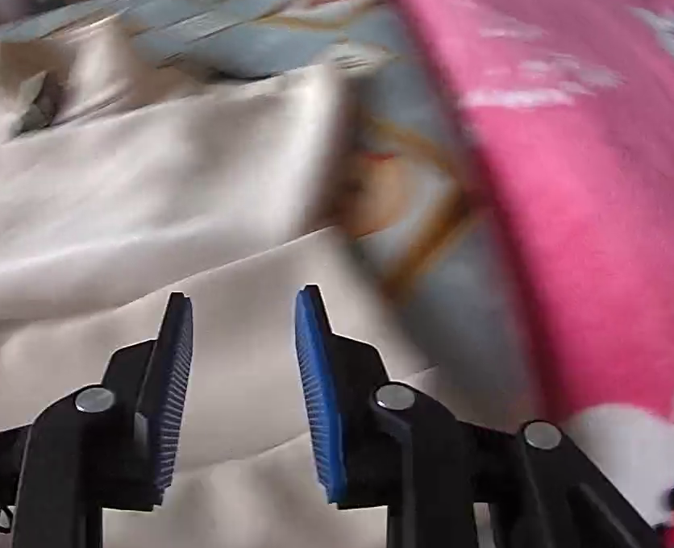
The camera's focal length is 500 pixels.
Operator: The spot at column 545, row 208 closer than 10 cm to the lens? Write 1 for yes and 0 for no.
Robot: 0
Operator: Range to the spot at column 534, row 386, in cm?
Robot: around 22.2 cm
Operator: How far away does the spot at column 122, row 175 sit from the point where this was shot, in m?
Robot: around 0.285 m
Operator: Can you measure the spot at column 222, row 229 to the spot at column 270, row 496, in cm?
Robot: around 13.4 cm
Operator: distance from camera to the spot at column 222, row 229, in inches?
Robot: around 9.6 in
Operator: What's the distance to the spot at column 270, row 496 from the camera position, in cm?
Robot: around 17.4 cm
